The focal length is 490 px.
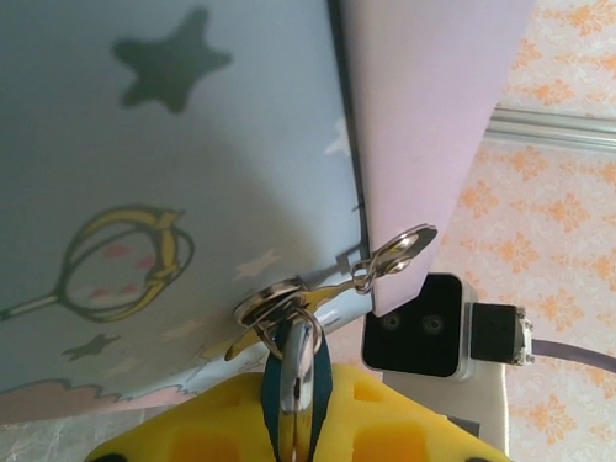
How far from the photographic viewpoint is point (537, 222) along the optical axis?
2.326 feet

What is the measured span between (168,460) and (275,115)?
0.05 m

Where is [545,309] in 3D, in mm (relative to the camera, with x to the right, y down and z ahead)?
(321, 107, 669)

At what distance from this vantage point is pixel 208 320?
0.08 meters

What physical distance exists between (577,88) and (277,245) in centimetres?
73.1

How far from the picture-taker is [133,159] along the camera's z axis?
42 mm

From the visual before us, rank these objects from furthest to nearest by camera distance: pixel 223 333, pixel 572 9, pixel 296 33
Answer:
pixel 572 9, pixel 223 333, pixel 296 33

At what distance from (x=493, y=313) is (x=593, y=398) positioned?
55.0 cm

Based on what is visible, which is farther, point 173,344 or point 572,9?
point 572,9

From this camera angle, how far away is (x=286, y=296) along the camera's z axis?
0.266ft

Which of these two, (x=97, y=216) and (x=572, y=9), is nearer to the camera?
(x=97, y=216)

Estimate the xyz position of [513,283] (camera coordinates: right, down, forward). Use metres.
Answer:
(0.285, 0.074, 0.687)

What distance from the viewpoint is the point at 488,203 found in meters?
0.73

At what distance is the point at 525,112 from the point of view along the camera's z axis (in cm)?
73.2

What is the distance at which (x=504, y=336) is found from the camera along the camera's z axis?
0.19m

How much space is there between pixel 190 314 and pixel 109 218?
1.13 inches

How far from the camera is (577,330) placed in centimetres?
65.5
